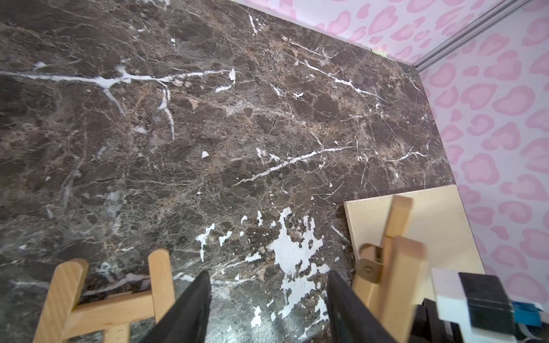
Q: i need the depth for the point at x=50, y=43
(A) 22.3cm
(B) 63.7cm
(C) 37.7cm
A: (A) 22.3cm
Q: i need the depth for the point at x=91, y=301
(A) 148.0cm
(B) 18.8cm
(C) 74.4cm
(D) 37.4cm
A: (B) 18.8cm
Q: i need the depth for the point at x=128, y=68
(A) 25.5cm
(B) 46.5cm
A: (A) 25.5cm
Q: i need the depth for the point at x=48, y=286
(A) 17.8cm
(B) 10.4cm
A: (A) 17.8cm
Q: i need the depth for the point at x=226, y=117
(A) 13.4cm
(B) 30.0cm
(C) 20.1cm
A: (B) 30.0cm
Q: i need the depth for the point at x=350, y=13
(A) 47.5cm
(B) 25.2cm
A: (A) 47.5cm
